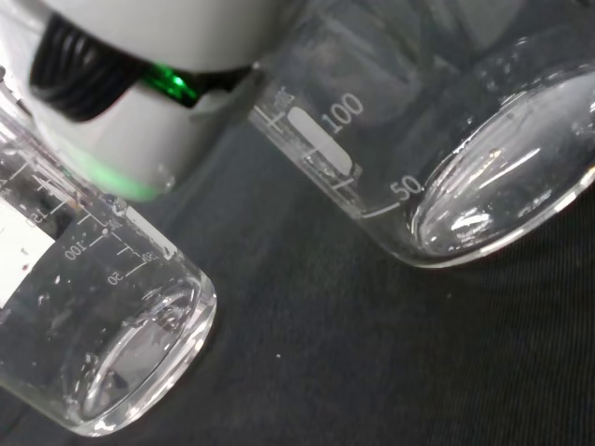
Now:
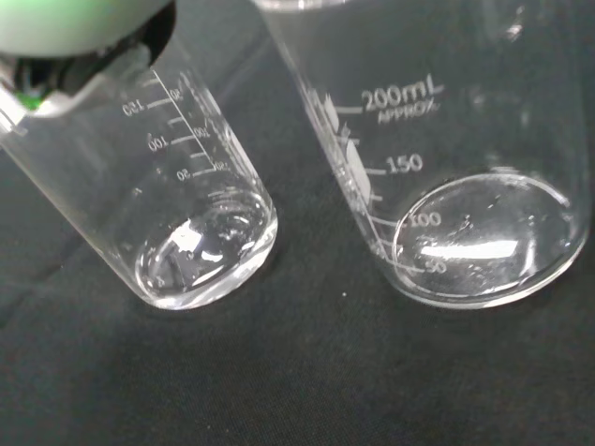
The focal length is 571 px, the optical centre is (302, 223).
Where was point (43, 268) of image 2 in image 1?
[6, 425]
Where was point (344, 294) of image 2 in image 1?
[277, 360]
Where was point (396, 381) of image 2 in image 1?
out of view
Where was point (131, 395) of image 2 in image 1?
out of view
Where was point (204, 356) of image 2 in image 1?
out of view
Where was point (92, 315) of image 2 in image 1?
out of view
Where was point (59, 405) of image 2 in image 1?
out of view
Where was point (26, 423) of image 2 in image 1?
out of view
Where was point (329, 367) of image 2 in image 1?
out of view
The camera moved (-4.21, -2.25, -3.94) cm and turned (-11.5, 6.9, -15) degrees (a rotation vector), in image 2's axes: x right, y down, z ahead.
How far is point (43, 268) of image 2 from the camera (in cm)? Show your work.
Same point in image 1: (6, 425)
Lens distortion: small
With the camera's turn undone = (6, 425) rotated by (11.5, -6.9, 15) degrees = (-104, 220)
Disparity in x = -104 - 43 = -147 px
Pixels from centre = -104 - 302 = -406 px
Depth = (focal length * move right - pixels from centre * move ahead) / disparity = (571 * (-4.21) - (-406) * (-3.94)) / (-147) = (-2403.91 - 1599.64) / (-147) = -4003.55 / (-147) = 27.2 cm
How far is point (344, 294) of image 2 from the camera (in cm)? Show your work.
Same point in image 1: (277, 360)
Lens distortion: small
With the camera's turn undone = (277, 360) rotated by (11.5, -6.9, 15) degrees = (190, 225)
Disparity in x = 190 - 344 = -154 px
Pixels from centre = 190 - 302 = -112 px
Depth = (focal length * move right - pixels from centre * move ahead) / disparity = (571 * (-4.21) - (-112) * (-3.94)) / (-154) = (-2403.91 - 441.28) / (-154) = -2845.19 / (-154) = 18.5 cm
